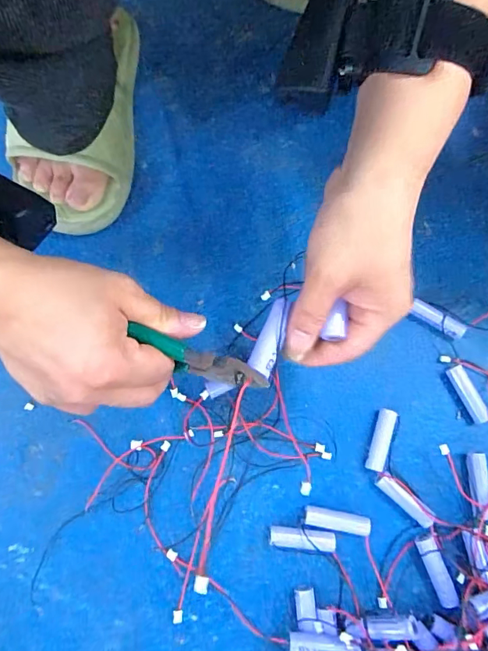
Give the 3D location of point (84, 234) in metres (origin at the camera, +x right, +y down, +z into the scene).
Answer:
(-0.142, -0.080, 0.395)

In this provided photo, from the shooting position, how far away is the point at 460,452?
36.7 cm

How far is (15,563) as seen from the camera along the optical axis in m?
0.336

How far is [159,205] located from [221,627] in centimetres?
35.4

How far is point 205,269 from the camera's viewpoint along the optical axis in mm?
407

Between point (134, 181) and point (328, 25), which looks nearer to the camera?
point (328, 25)

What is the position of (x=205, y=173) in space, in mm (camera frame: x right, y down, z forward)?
(-38, -148, 434)

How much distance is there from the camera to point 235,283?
1.314ft

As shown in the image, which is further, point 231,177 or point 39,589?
point 231,177

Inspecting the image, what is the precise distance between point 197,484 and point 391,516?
0.156 meters

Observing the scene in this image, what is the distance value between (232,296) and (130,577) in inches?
9.30

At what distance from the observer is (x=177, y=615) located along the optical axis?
319mm

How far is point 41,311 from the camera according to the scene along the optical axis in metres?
0.211

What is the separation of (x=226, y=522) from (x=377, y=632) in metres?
0.126

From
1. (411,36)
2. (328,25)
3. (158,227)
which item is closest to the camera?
(411,36)

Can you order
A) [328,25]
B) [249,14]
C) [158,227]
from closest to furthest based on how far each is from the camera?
[328,25], [158,227], [249,14]

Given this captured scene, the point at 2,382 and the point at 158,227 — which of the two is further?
the point at 158,227

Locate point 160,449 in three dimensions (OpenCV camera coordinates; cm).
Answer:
(-6.7, 9.9, 35.8)

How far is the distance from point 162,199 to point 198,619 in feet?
1.155

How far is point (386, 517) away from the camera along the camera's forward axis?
0.358 meters

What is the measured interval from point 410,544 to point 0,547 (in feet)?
1.032

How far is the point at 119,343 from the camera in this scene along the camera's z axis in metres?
0.220

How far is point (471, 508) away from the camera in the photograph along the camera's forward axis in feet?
1.160
